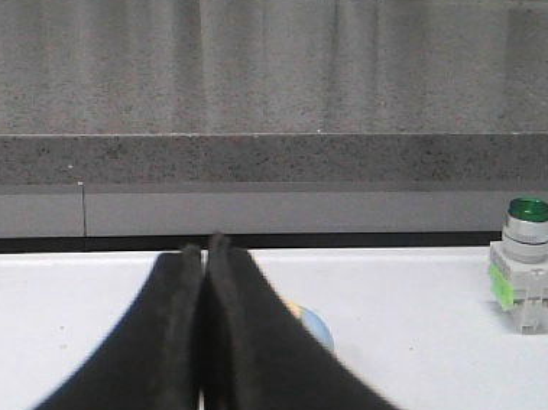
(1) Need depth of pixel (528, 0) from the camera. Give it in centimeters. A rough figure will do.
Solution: Roughly 113 cm.
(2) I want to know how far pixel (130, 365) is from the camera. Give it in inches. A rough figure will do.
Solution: Maybe 3 in.
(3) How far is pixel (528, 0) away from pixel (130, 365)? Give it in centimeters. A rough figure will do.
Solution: The distance is about 118 cm.
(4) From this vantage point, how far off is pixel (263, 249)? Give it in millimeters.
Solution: Its depth is about 568 mm.
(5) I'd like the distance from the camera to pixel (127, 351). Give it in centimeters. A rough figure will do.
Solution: The depth is 8 cm.
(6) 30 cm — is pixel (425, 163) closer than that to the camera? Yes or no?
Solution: no
